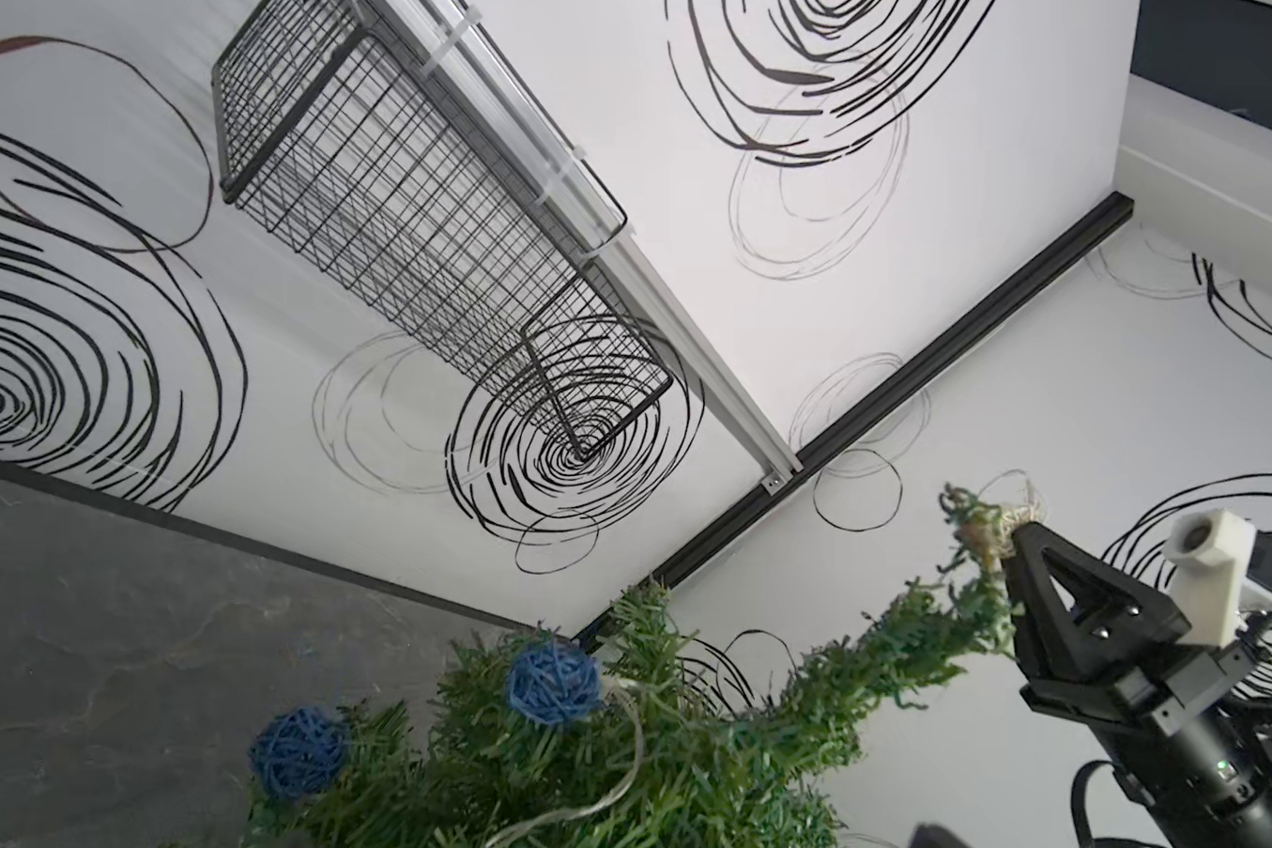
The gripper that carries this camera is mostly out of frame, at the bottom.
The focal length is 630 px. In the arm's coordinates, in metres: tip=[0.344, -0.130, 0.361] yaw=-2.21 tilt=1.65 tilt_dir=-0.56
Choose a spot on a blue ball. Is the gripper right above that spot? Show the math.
Blue ball: pixel (298, 748)
Spot straight below the gripper: below the picture
Error right in the picture ≈ -0.011 m
Error up in the picture ≈ 0.103 m
Picture right, in the arm's axes = (cos(yaw), sin(yaw)) = (cos(-2.21), sin(-2.21)) = (-0.597, -0.803)
Picture up, in the arm's axes = (-sin(yaw), cos(yaw)) = (0.803, -0.597)
Move = error right · picture right + error up · picture up = -0.011 · (-0.597, -0.803) + 0.103 · (0.803, -0.597) = (0.089, -0.053) m
Target = tip + move = (0.344, -0.130) + (0.089, -0.053) = (0.433, -0.183) m
Distance to move = √(0.089² + (-0.053)²) = 0.104 m
Lined up (within 0.02 m)? 0.104 ≥ 0.02, so no
